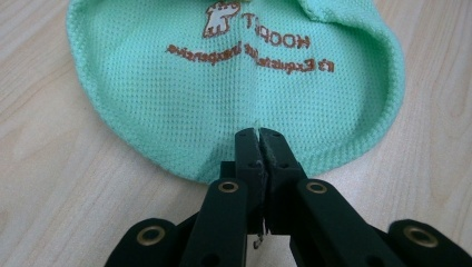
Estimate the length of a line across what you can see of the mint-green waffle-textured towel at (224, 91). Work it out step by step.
Real size: about 13.6 cm
Opposite edges: (86, 91), (402, 91)
Size in pixels = 402 - 86 = 316 px
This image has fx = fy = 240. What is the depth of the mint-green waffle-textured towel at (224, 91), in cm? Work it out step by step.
Distance = focal length * real size / size in pixels = 240 * 13.6 / 316 = 10.3 cm
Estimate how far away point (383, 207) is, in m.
0.115
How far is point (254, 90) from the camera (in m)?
0.107
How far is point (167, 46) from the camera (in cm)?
11.0
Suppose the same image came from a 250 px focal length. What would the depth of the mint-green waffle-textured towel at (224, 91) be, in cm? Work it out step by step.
Distance = focal length * real size / size in pixels = 250 * 13.6 / 316 = 10.8 cm
